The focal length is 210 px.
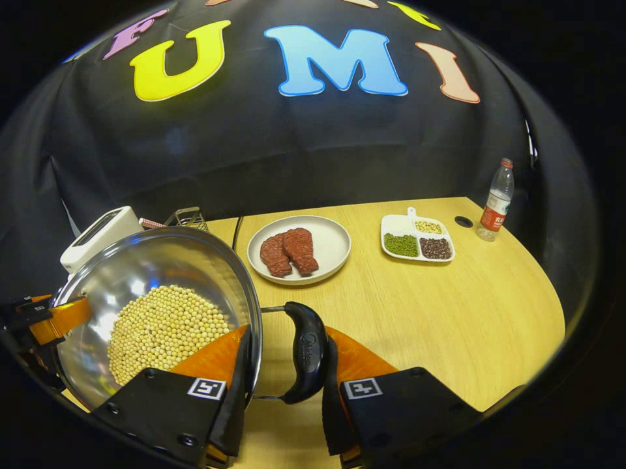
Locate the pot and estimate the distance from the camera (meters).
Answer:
[158,293], 0.202 meters

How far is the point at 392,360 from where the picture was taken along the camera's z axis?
22.6 cm

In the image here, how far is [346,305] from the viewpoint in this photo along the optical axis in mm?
319

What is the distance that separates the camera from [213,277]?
0.199 meters

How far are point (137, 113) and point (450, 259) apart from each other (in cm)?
89.3

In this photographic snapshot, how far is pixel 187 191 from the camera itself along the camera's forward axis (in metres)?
0.536

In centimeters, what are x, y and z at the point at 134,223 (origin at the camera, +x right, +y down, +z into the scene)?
(-38.9, -3.2, 33.7)

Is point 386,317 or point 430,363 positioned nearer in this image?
point 430,363

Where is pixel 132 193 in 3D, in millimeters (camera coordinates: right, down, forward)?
(-569, -157, 473)

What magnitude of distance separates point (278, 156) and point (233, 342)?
51.7 cm

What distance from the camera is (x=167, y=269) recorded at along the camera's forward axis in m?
0.213

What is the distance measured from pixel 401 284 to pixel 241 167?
501 mm

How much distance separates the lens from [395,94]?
425 millimetres

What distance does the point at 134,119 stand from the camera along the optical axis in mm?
351

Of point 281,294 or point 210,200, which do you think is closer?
point 281,294

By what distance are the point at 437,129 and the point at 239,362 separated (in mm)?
726

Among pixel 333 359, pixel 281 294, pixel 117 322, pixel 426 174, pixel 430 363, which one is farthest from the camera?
pixel 426 174

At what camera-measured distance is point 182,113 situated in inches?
15.38
